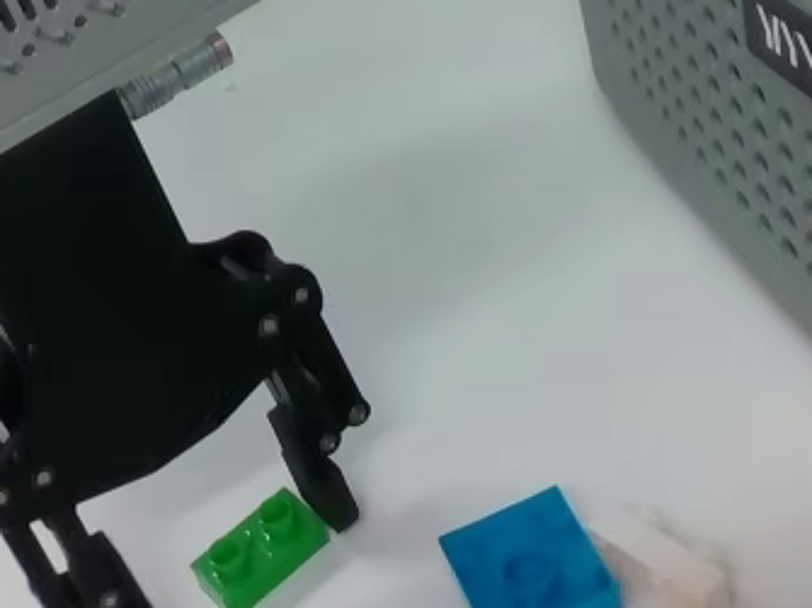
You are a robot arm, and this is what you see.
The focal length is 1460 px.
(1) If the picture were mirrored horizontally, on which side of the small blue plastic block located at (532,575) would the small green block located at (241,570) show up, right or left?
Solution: right
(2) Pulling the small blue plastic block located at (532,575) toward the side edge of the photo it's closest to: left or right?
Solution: right
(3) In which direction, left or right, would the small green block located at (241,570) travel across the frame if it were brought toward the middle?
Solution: right
